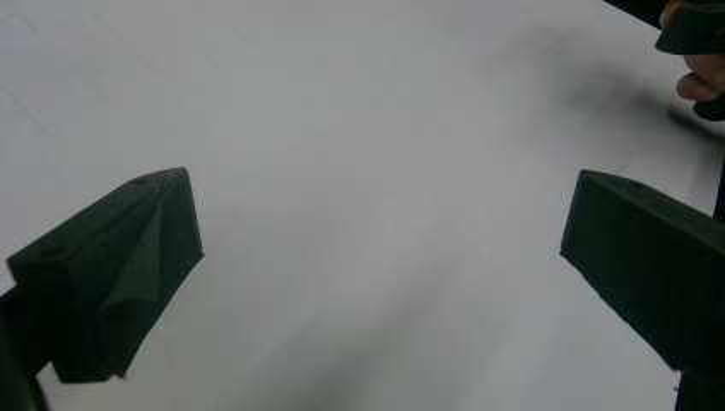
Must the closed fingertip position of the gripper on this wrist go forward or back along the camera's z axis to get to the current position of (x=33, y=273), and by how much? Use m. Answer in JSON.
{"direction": "back", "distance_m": 0.056}

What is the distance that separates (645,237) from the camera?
0.072 m

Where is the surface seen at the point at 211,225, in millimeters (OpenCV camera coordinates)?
(-80, 10, 197)

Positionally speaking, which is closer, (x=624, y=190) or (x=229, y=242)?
(x=624, y=190)

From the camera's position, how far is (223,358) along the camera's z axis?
0.509 feet

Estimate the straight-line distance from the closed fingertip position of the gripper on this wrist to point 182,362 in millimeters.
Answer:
106

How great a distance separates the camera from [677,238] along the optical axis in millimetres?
67

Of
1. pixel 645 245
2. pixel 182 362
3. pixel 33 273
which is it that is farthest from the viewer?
pixel 182 362

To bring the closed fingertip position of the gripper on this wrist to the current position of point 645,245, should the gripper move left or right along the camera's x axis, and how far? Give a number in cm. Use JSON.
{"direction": "right", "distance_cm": 5.1}

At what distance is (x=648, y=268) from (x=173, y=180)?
98mm

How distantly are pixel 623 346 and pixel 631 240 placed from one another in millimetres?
182

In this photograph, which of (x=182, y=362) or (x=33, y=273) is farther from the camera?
(x=182, y=362)

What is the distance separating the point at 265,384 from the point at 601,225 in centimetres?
14.2

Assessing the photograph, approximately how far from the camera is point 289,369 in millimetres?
171

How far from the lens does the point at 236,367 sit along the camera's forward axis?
0.156 meters

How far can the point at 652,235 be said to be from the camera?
7.1 cm

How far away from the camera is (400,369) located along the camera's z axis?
18.6cm

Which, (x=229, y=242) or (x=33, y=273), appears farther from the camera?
(x=229, y=242)

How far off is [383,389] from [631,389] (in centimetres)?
13.7

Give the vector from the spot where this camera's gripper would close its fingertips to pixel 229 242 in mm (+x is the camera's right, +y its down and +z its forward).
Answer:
(-75, 24, 89)

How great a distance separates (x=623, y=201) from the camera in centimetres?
7.7

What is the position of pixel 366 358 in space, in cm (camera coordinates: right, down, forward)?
(0.2, 7.7, 18.7)

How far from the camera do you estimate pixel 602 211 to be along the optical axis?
0.268 ft

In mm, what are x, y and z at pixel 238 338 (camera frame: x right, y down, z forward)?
(-56, 59, 165)

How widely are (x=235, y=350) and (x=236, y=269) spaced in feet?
0.138

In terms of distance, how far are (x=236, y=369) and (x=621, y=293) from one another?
0.142 metres

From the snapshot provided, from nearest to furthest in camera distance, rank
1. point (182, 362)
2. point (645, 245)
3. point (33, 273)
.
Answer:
1. point (33, 273)
2. point (645, 245)
3. point (182, 362)
